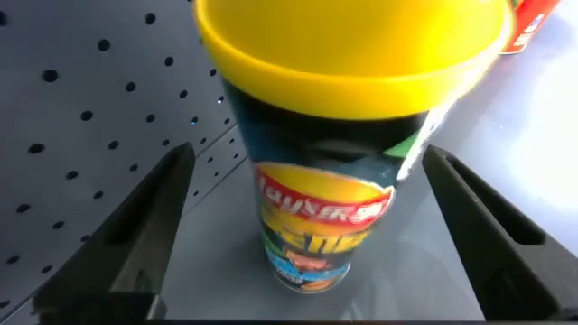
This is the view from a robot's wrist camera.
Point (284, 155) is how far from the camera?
83 millimeters
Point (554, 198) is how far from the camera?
250 millimeters
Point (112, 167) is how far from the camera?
199 millimeters
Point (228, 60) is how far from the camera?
65 millimeters
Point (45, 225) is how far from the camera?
183 millimeters
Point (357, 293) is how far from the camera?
220 millimeters
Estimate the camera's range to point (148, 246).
84 millimeters
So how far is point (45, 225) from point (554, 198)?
386 millimeters
